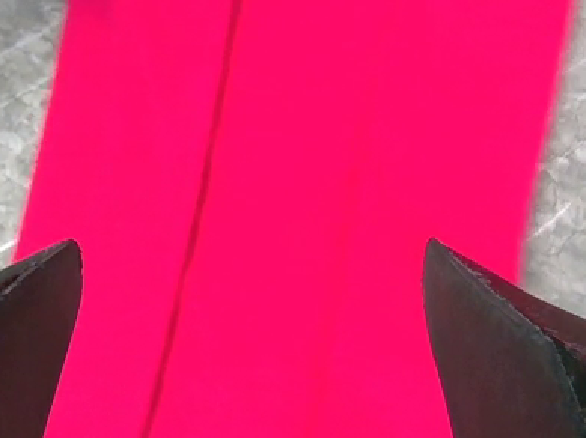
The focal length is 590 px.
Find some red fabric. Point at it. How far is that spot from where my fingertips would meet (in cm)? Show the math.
Where the fingertips would meet: at (248, 257), depth ≈ 14.9 cm
Red fabric: at (320, 14), depth ≈ 30.6 cm
Ahead = object depth - fingertip depth = 30.6 - 14.9 = 15.7 cm
Right of the fingertips ≈ 3.2 cm
Down from the fingertips ≈ -10.6 cm
Straight-line distance = √(ahead² + right² + down²) = √(15.7² + 3.2² + (-10.6)²) = 19.2 cm
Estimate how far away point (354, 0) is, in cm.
30.1
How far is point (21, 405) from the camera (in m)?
0.12
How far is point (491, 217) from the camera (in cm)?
28.1
